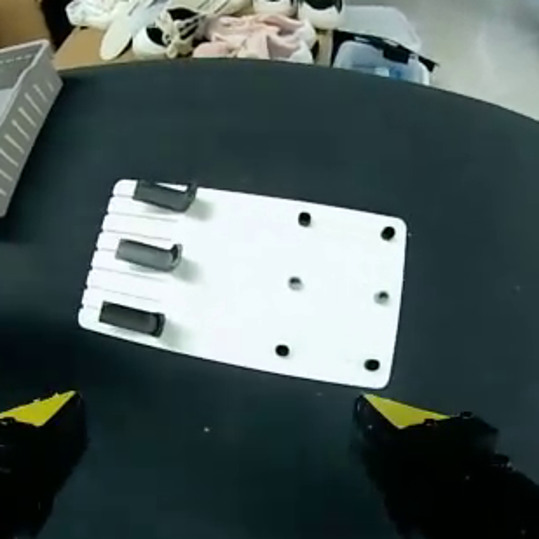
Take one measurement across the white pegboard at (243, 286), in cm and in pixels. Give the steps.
True size ≈ 16.0 cm
Edge pixels: (231, 364), (259, 195)
Apparent size = √((259 - 231)² + (364 - 195)²) = 171 px
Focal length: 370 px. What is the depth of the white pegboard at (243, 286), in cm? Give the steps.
Distance = focal length × true size / apparent size = 370 × 16.0 / 171 = 34.6 cm
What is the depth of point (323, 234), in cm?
33.1
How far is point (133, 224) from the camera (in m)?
0.36
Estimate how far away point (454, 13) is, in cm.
128.9
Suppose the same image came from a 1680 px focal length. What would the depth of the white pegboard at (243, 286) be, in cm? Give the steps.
Distance = focal length × true size / apparent size = 1680 × 16.0 / 171 = 157.2 cm
